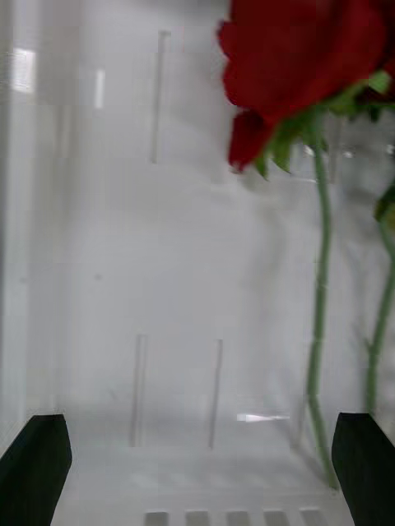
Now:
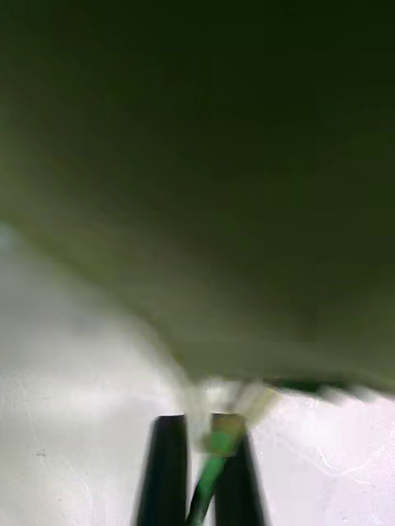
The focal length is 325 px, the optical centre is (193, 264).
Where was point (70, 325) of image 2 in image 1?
out of view
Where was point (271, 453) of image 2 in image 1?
out of view
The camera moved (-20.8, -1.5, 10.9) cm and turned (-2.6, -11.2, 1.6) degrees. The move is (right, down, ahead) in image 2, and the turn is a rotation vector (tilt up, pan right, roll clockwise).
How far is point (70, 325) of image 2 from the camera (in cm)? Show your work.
In image 1: out of view, so can't triangulate
Estimated depth ≈ 11.6 cm
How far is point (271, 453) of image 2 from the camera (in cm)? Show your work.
In image 1: out of view, so can't triangulate
Estimated depth ≈ 11.7 cm
